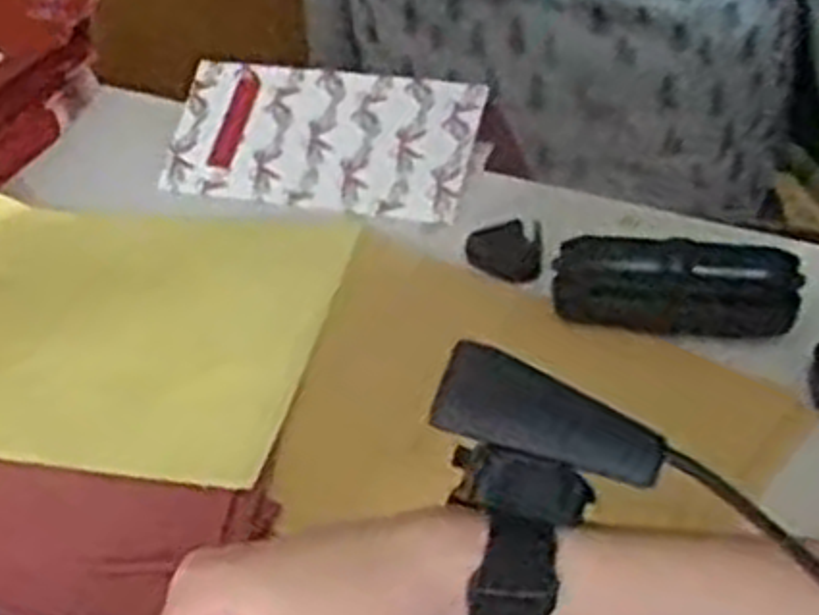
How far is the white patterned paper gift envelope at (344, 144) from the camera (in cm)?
76.4
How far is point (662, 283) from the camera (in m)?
0.642
